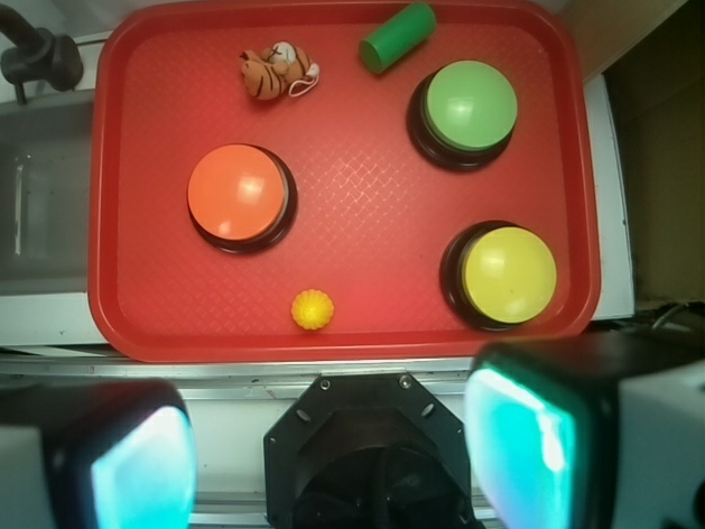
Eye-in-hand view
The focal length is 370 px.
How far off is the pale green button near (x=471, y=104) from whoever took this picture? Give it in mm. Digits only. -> 280
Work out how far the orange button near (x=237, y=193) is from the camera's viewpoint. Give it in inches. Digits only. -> 10.6
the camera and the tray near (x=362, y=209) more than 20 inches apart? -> no
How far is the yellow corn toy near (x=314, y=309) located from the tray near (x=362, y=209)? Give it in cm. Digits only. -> 9.1
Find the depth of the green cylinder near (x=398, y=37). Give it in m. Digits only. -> 0.292
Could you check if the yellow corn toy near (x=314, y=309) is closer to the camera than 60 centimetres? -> yes
